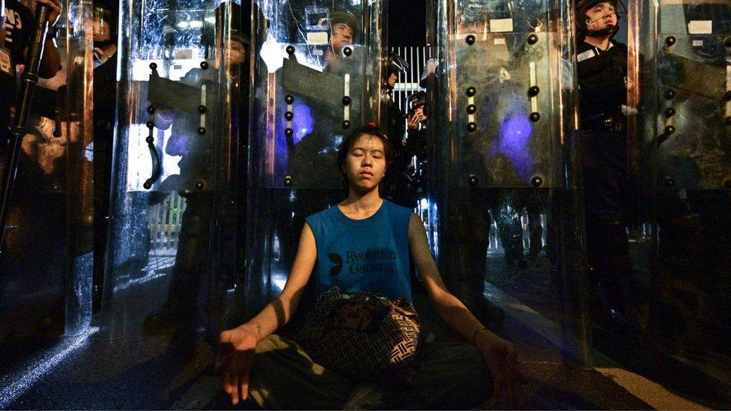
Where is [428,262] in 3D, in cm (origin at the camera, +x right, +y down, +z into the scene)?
(29, 26, 179)

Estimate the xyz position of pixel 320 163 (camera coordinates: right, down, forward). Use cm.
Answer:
(-32, -30, 282)

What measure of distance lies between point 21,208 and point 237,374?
2602 mm

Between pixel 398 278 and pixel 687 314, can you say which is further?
pixel 687 314

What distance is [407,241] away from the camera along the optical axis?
72.6 inches

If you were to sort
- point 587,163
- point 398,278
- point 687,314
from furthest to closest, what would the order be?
1. point 587,163
2. point 687,314
3. point 398,278

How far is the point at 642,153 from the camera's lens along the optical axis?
109 inches

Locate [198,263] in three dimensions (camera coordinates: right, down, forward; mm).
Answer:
(-1242, 435, 2898)

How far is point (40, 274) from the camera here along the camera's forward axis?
113 inches

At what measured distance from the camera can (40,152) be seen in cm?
286

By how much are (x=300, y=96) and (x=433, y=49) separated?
1.09 meters

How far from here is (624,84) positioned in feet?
10.5

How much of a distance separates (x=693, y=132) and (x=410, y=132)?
2.35m

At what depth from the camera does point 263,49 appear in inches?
113

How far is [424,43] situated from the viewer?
6.59 m

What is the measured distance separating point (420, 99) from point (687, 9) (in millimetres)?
2265

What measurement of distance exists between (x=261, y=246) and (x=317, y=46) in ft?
4.97

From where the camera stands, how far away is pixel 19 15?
2654mm

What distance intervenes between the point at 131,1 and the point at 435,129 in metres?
2.53

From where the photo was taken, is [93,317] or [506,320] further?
[93,317]

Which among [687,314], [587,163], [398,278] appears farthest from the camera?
[587,163]

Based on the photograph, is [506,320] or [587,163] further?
[587,163]

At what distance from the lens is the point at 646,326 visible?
2.74 meters
